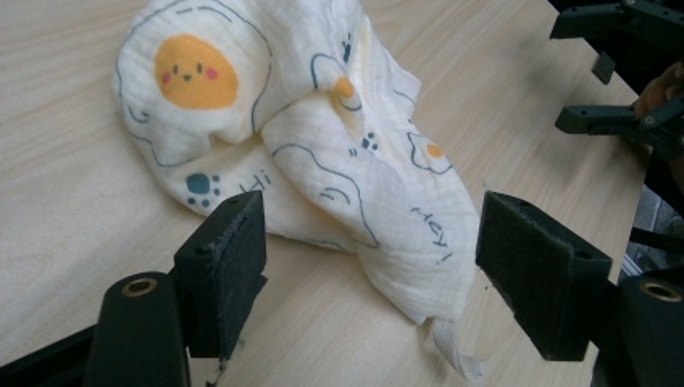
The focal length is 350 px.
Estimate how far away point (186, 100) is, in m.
0.133
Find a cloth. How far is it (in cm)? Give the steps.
Location: (266, 94)
Opposite edges: (129, 32), (472, 204)
Span in the image = sqrt((472 - 129)^2 + (204 - 32)^2) = 384 px
Actual span ≈ 16.9 cm
Distance from the camera = focal length * actual span / span in the image = 350 * 16.9 / 384 = 15.4 cm
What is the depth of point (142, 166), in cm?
14.8
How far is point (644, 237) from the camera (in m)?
1.190
